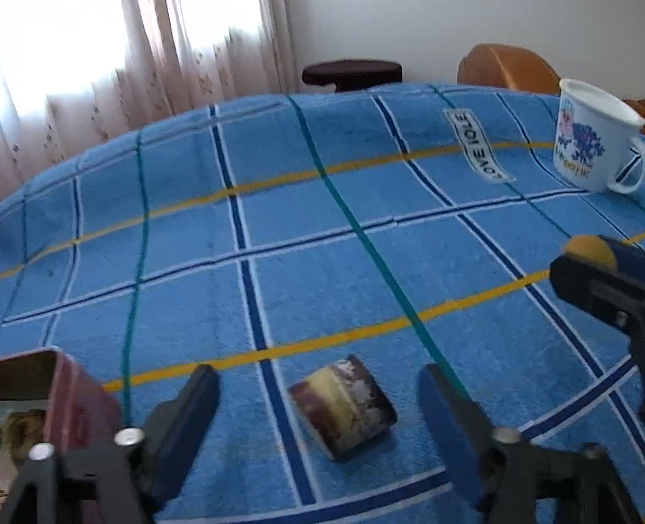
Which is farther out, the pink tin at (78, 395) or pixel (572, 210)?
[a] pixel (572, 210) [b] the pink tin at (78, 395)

[a] pixel (572, 210)

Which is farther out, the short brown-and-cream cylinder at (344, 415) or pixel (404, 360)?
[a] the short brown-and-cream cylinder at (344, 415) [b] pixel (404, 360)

[b] pixel (404, 360)

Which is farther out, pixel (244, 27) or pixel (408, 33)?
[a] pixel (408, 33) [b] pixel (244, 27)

[a] pixel (408, 33)

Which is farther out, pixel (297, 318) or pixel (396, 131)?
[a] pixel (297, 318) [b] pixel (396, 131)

[b] pixel (396, 131)

